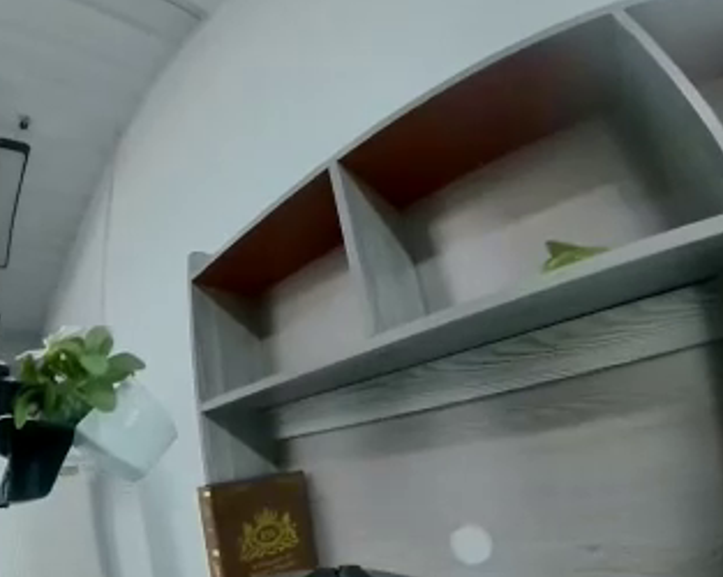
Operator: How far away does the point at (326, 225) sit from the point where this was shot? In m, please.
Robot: 0.488 m
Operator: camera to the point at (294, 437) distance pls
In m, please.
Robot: 0.492 m
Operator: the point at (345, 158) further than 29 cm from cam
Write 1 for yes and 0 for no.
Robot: 1
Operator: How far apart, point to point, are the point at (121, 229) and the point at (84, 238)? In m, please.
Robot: 0.935 m
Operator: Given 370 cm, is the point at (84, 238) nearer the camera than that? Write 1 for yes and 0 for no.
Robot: 1
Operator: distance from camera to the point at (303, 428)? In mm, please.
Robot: 480 mm
